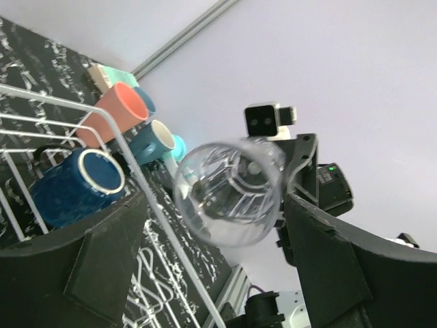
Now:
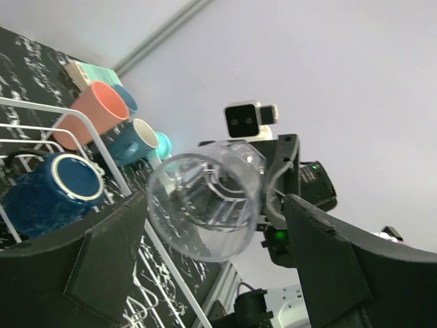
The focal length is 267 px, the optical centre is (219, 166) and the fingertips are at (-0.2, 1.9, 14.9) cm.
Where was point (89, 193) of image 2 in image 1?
[112, 187]
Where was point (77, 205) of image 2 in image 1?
[99, 198]
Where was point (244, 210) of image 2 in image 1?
[263, 204]
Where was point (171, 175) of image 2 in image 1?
[195, 167]
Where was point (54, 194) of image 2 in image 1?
[79, 186]
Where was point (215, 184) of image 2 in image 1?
[235, 179]
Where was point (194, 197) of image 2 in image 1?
[215, 190]
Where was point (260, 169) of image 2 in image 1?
[280, 164]
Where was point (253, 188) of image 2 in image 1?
[274, 182]
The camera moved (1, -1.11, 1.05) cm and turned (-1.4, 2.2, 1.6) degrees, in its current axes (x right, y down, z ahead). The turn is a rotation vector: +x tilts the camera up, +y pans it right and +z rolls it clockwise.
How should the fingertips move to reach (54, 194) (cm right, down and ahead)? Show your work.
Match in image 1: (79, 186)
Lens distortion: small, but there's too little parallax to triangulate reliably
Depth ≈ 30.8 cm
Right of the camera ≈ -19.3 cm
Down from the camera ≈ 3.3 cm
Offset = (right, down, depth) - fingertips = (-19.3, 3.3, 30.8) - (-0.2, 1.9, 14.9) = (-19.1, 1.4, 15.9) cm
If I closed now, would that point be between the fingertips? no
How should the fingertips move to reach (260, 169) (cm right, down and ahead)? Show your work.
Match in image 1: (280, 164)
Lens distortion: small
With the camera's turn undone = (280, 164) rotated by (1.4, -2.2, -1.6) degrees = (269, 156)
Shift in y = 156 - 169 = -13 px
Pixels from centre = 156 - 166 = -10 px
Depth = (focal length · move down - pixels from centre · move ahead) / shift = (267 · (-1.11) - (-10) · 1.05) / (-13) = (-296.37 - (-10.5)) / (-13) = -285.87 / (-13) = 22.0 cm
Right of the camera = (x - centre x) · depth / focal length = (260 - 219) · 22.0 / 267 = 3.4 cm
Down from the camera = (y - centre y) · depth / focal length = (169 - 166) · 22.0 / 267 = 0.2 cm
Offset = (right, down, depth) - fingertips = (3.4, 0.2, 22.0) - (-0.2, 1.9, 14.9) = (3.6, -1.7, 7.1) cm
If I closed now, would that point be between the fingertips? no
